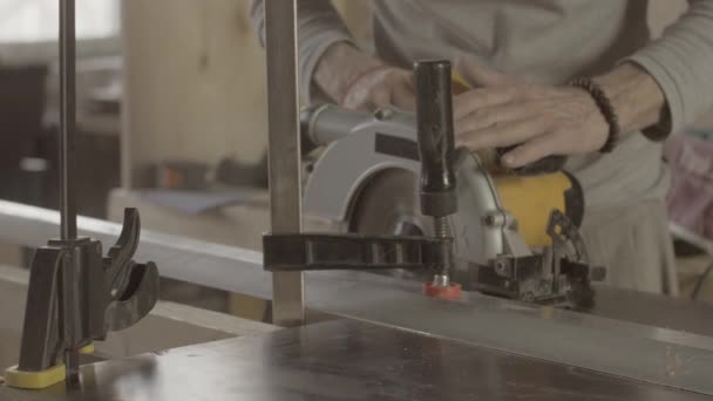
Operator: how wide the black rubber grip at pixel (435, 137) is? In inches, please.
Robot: 1.0 inches
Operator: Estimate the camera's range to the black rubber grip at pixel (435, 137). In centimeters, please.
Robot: 144.2 centimeters
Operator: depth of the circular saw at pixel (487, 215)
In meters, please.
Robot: 1.548 meters
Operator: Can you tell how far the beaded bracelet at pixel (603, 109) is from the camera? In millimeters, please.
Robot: 1717 millimeters
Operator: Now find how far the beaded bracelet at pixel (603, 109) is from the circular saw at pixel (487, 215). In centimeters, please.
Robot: 22.7 centimeters
